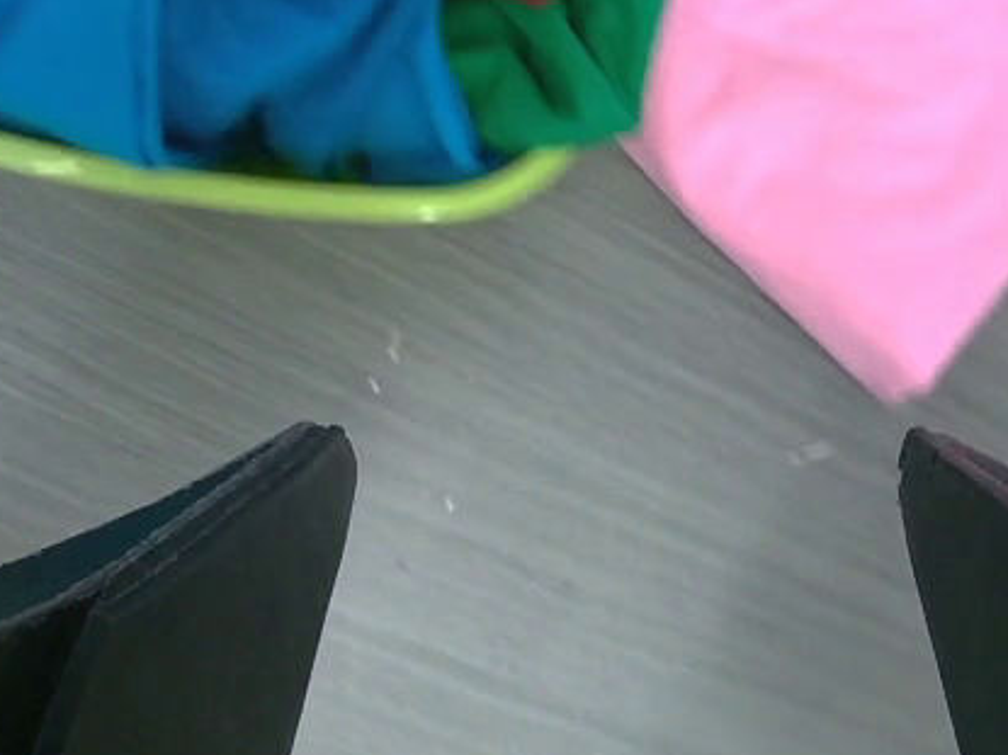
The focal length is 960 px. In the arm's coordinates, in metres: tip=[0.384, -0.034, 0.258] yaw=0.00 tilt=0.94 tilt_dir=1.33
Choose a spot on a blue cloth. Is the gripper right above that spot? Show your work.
Blue cloth: pixel (193, 20)
Spot straight below the gripper: (446, 389)
Error right in the image ≈ -0.080 m
Error up in the image ≈ 0.105 m
Image right, in the arm's axes = (cos(yaw), sin(yaw)) = (cos(0.00), sin(0.00)) = (1.000, 0.000)
Image up, in the arm's axes = (-sin(yaw), cos(yaw)) = (0.000, 1.000)
Move = error right × image right + error up × image up = -0.080 × (1.000, 0.000) + 0.105 × (0.000, 1.000) = (-0.080, 0.105) m
Goal = tip + move = (0.384, -0.034) + (-0.080, 0.105) = (0.304, 0.071) m
Distance to move = √((-0.080)² + 0.105²) = 0.132 m
Lined up (within 0.02 m)? 0.132 ≥ 0.02, so no
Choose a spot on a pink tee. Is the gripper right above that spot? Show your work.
Pink tee: pixel (895, 88)
Spot straight below the gripper: (446, 389)
Error right in the image ≈ 0.179 m
Error up in the image ≈ 0.125 m
Image right, in the arm's axes = (cos(yaw), sin(yaw)) = (cos(0.00), sin(0.00)) = (1.000, 0.000)
Image up, in the arm's axes = (-sin(yaw), cos(yaw)) = (0.000, 1.000)
Move = error right × image right + error up × image up = 0.179 × (1.000, 0.000) + 0.125 × (0.000, 1.000) = (0.179, 0.125) m
Goal = tip + move = (0.384, -0.034) + (0.179, 0.125) = (0.563, 0.091) m
Distance to move = √(0.179² + 0.125²) = 0.218 m
Lined up (within 0.02 m)? 0.218 ≥ 0.02, so no
